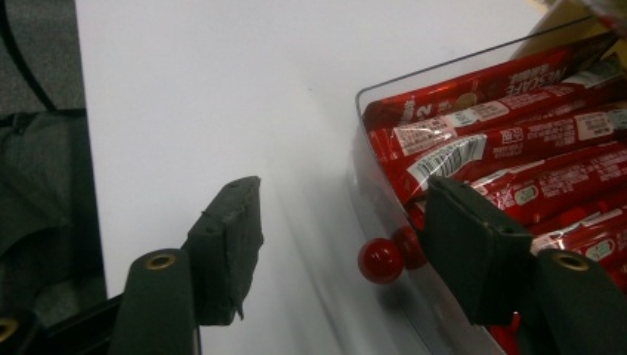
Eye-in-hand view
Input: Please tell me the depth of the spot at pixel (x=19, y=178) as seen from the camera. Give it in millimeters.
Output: 254 mm.
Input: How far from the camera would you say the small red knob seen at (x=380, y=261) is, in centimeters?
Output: 10 cm.
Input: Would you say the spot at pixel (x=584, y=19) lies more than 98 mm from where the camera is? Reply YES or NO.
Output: YES.
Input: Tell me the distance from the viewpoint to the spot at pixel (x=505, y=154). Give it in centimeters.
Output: 13 cm.
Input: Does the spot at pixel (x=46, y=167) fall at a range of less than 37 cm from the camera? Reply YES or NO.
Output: YES.
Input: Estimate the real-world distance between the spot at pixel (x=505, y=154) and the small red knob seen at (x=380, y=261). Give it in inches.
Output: 3 in.
